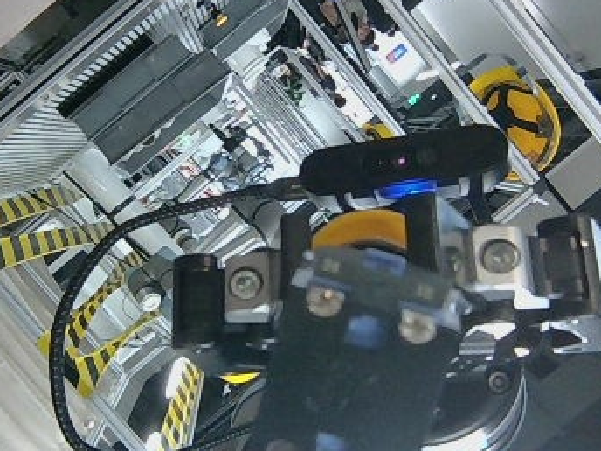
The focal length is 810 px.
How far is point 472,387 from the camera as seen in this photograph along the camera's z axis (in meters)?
0.302

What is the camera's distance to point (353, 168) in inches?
13.98

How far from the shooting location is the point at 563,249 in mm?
249

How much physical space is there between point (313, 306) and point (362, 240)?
0.025m

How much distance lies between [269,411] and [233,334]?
0.028m

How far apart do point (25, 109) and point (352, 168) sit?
173.0 centimetres

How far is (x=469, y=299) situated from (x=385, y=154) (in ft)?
0.421

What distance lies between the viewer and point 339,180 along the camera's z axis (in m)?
0.355

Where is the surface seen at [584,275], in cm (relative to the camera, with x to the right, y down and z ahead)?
(8.6, 1.5, 24.9)

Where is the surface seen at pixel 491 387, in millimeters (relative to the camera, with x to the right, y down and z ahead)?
(69, 59, 300)

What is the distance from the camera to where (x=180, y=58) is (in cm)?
216.3

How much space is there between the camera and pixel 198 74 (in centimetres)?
219.1

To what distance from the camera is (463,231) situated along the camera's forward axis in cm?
23.4

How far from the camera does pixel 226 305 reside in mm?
252

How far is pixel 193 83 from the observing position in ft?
7.193

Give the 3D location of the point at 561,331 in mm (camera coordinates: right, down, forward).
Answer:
(80, 32, 252)

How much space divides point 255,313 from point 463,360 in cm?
8.8
